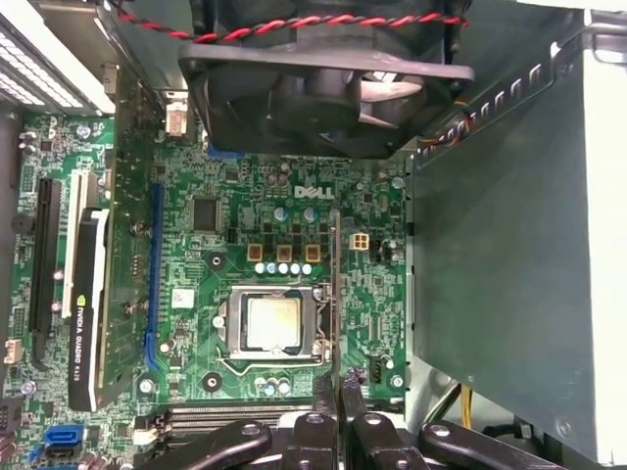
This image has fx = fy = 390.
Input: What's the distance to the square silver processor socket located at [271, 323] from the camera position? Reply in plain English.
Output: Measured from the camera, the square silver processor socket located at [271, 323] is 24.2cm away.
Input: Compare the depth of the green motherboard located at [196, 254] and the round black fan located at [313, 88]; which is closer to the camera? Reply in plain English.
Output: Of the round black fan located at [313, 88] and the green motherboard located at [196, 254], the one nearer the lens is the round black fan.
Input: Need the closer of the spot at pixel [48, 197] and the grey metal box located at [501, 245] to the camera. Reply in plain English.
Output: Depth-wise, of the spot at pixel [48, 197] and the grey metal box located at [501, 245], the nearer is the grey metal box located at [501, 245].
